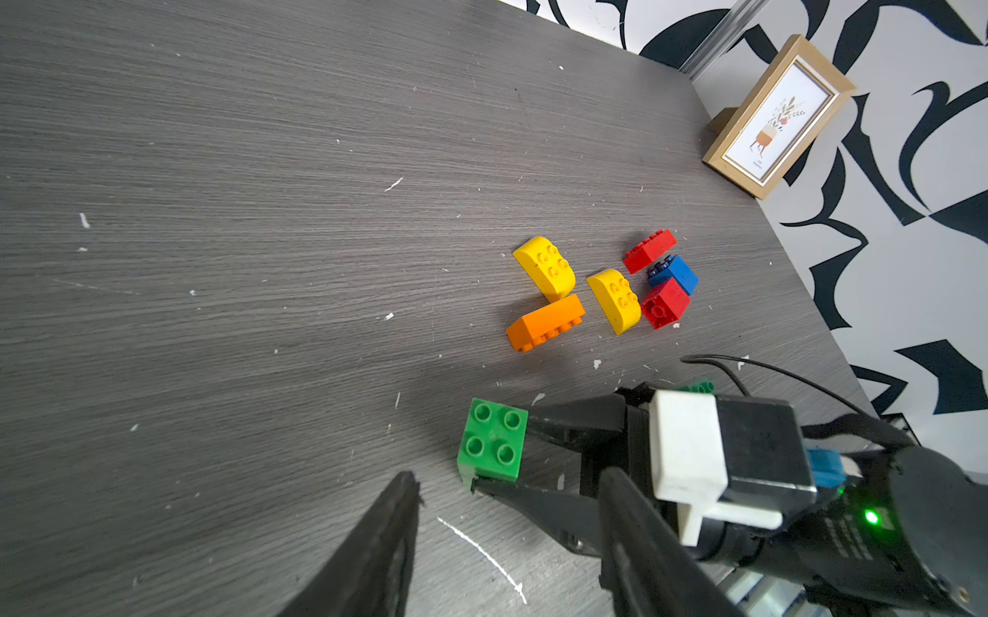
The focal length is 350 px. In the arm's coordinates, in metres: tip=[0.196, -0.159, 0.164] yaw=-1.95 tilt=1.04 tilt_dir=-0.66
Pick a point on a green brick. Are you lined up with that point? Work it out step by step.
Green brick: pixel (492, 447)
Spot straight below the gripper: (397, 497)
Gap right in the picture ≈ 0.030 m
Gap up in the picture ≈ 0.020 m
Picture right, in the arm's axes = (cos(yaw), sin(yaw)) = (cos(-1.95), sin(-1.95)) = (-0.370, -0.929)
Picture up, in the arm's axes = (-sin(yaw), cos(yaw)) = (0.929, -0.370)
Move = gap right * picture right + gap up * picture up = 0.030 * (-0.370, -0.929) + 0.020 * (0.929, -0.370) = (0.007, -0.035) m
Goal = tip + move = (0.196, -0.159) + (0.007, -0.035) = (0.203, -0.194) m
Length of the move = sqrt(0.007^2 + (-0.035)^2) = 0.036 m
Lined up (within 0.02 m)? 0.036 >= 0.02, so no
